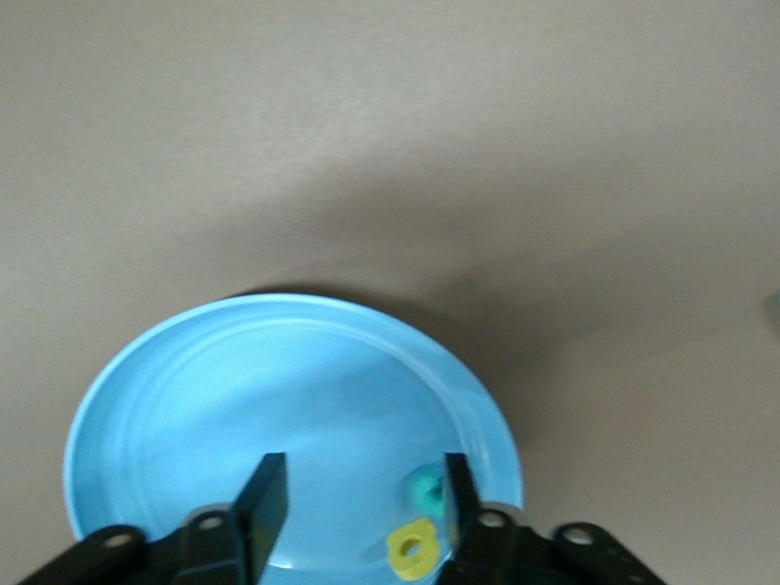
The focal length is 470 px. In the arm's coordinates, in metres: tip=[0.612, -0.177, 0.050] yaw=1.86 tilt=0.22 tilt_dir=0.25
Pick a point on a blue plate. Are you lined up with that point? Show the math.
Blue plate: pixel (323, 380)
Going straight down, the gripper lands at: (371, 401)
Gap right in the picture ~ -0.021 m
Gap up in the picture ~ 0.011 m
Picture right, in the arm's axes = (cos(yaw), sin(yaw)) = (cos(1.86), sin(1.86)) = (-0.285, 0.958)
Picture up, in the arm's axes = (-sin(yaw), cos(yaw)) = (-0.958, -0.285)
Move = gap right * picture right + gap up * picture up = -0.021 * (-0.285, 0.958) + 0.011 * (-0.958, -0.285) = (-0.005, -0.023) m
Target = tip + move = (0.612, -0.177) + (-0.005, -0.023) = (0.607, -0.200) m
Distance to move = sqrt((-0.005)**2 + (-0.023)**2) = 0.024 m
Lined up (within 0.02 m)? 0.024 >= 0.02, so no
